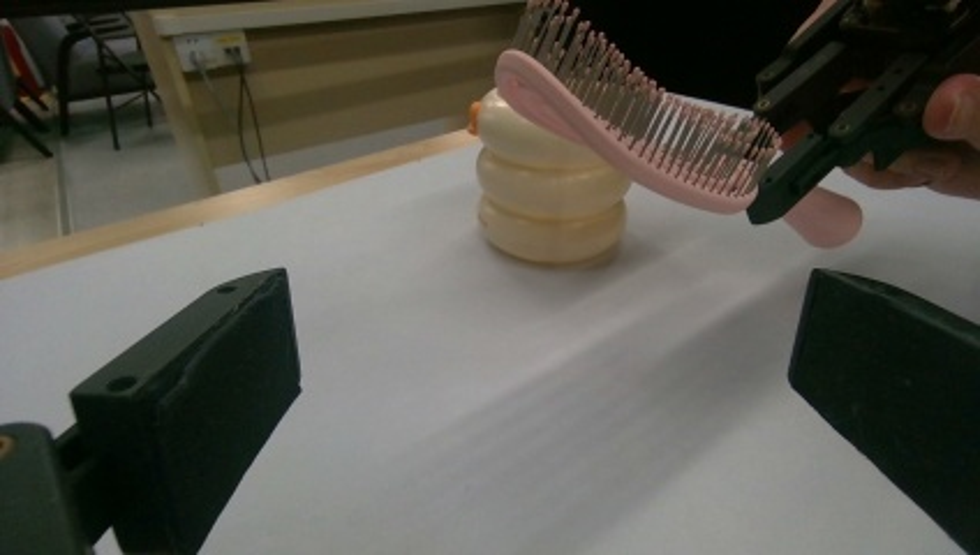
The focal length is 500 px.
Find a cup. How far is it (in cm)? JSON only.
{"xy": [544, 183], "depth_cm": 29.7}
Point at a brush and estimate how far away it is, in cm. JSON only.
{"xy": [625, 114], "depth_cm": 17.5}
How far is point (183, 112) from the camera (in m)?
1.386
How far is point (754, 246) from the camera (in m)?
0.350
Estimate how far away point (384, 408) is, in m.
0.236
